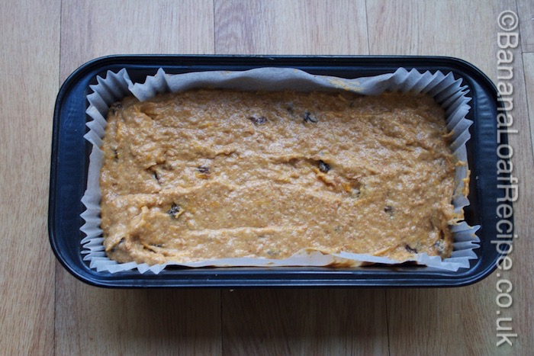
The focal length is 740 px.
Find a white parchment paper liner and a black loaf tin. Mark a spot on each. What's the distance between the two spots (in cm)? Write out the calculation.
White parchment paper liner: pixel (276, 83), depth ≈ 45.5 cm
Black loaf tin: pixel (269, 276), depth ≈ 41.8 cm
Offset across the image ≈ 11.4 cm
Depth offset = 45.5 - 41.8 = 3.7 cm
Straight-line distance = √(offset across the image² + depth offset²) = √(11.4² + 3.7²) = 12.0 cm
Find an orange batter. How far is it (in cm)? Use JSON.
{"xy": [277, 174], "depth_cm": 45.6}
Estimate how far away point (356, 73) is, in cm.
44.8
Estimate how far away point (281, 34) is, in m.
0.498
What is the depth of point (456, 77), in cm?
44.5
